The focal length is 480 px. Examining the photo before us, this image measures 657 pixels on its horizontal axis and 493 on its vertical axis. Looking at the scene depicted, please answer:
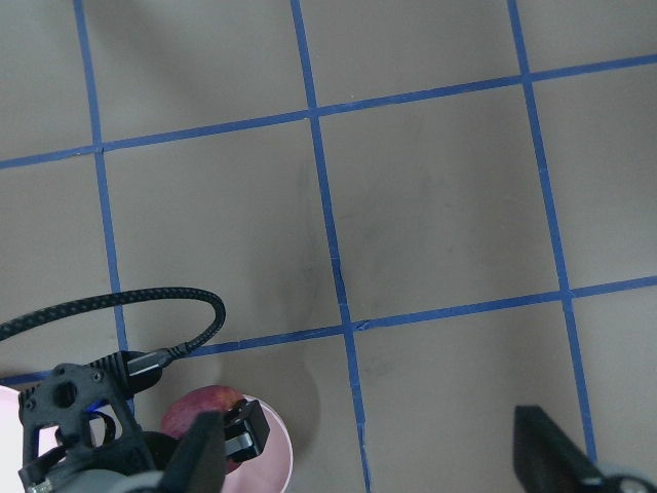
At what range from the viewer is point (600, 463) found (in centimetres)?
50.3

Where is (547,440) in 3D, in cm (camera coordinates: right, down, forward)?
(5.7, 5.0, 12.4)

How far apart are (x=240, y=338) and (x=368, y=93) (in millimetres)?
301

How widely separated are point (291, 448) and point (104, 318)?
0.808ft

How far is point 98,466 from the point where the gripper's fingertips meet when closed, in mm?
182

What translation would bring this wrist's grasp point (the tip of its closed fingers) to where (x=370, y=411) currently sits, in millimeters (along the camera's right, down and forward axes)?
(31, 117, 350)

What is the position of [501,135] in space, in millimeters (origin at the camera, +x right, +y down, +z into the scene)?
(187, -123, 519)

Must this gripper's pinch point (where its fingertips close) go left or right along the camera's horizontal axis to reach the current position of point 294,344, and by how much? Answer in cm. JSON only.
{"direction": "left", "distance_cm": 5.1}

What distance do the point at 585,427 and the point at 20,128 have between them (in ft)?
2.294

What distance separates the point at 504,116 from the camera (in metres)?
0.519

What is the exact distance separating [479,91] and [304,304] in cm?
30.1

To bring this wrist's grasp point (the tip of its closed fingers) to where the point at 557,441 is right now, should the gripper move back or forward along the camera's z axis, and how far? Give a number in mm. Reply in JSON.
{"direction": "back", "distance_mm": 38}

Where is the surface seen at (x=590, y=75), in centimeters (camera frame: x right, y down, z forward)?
(28.5, -18.9, 51.9)

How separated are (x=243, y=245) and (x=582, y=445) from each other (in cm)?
42.0

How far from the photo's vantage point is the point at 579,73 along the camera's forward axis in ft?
1.703

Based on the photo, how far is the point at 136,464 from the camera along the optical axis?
27.5cm

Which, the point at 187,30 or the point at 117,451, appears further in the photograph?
the point at 187,30

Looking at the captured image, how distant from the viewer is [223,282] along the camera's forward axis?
0.520m

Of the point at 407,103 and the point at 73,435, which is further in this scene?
the point at 407,103

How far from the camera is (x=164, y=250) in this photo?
52.3 cm

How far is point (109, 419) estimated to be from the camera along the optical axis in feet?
1.055

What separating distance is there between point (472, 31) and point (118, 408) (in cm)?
49.9

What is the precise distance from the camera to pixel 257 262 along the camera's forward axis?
52.0 cm

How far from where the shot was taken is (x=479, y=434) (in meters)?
0.507
